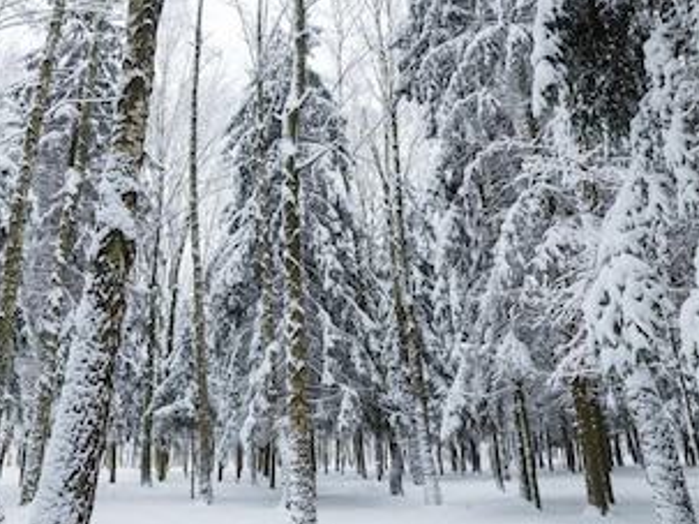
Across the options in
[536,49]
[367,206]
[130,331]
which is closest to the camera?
[536,49]

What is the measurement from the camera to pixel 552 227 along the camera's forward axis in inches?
463

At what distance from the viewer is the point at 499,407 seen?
15136mm

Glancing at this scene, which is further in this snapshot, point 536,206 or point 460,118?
point 460,118

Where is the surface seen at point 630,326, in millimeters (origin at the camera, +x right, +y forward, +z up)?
(2280, 5349, -533)

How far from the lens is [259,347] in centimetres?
1602

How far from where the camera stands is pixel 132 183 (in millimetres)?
4234

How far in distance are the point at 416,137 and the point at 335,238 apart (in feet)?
16.3

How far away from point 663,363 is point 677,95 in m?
2.36

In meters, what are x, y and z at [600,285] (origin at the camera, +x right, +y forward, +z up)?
(2.12, 5.53, -0.19)

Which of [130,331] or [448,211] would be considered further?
[130,331]

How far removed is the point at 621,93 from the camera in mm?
6104

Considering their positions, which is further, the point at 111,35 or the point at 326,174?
the point at 326,174

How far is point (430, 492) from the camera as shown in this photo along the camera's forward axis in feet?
49.1

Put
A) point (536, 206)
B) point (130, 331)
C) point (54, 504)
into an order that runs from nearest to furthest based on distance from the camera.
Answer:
point (54, 504) → point (536, 206) → point (130, 331)

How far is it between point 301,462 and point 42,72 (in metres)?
7.41

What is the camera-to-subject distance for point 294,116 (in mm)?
10638

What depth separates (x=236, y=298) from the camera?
16464mm

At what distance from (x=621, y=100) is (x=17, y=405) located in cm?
1552

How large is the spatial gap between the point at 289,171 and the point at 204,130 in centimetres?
1260

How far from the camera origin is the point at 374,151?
17986mm

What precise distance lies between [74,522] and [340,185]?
1370 cm

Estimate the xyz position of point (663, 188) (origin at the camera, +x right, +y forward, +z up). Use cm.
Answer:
(276, 580, 68)
